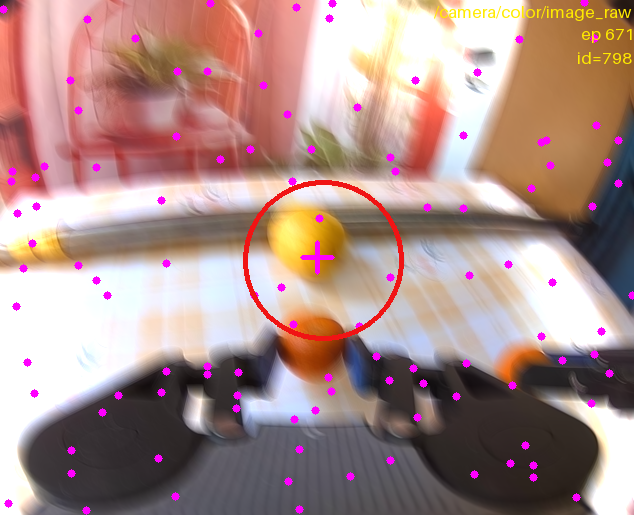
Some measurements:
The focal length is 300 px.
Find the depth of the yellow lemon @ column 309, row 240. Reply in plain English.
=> Its depth is about 213 millimeters.
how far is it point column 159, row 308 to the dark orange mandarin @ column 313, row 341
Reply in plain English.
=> Looks like 131 millimeters.
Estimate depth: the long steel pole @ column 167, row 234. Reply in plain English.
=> It's roughly 236 millimeters from the lens.
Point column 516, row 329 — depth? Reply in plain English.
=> 231 millimeters, roughly.
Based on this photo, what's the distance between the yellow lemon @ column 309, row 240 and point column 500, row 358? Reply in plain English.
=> About 187 millimeters.
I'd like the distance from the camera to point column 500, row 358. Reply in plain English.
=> I'd estimate 205 millimeters.
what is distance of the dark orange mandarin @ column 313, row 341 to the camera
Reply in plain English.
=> That's 129 millimeters.
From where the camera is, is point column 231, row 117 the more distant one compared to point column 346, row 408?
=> Yes
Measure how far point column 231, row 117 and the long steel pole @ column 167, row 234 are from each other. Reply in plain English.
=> approx 437 millimeters
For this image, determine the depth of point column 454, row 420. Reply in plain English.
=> I'd say 57 millimeters.
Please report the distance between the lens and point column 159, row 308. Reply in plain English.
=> Close to 197 millimeters.
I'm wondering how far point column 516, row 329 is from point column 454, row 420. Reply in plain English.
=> About 238 millimeters apart.
